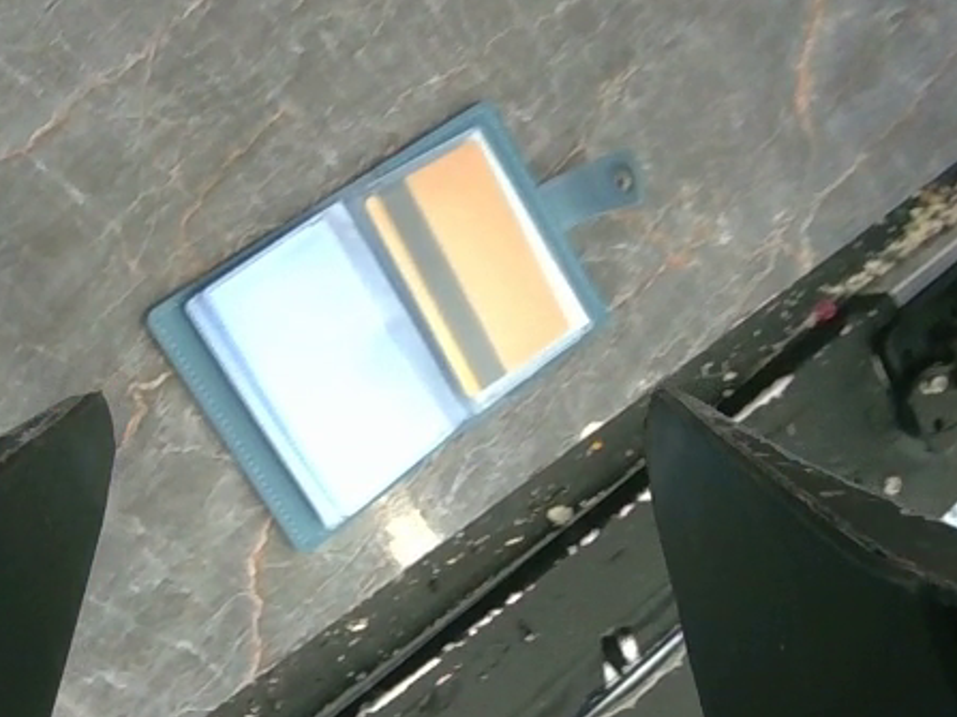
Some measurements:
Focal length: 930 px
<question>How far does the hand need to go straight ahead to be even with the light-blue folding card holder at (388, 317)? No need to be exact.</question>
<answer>13 cm.</answer>
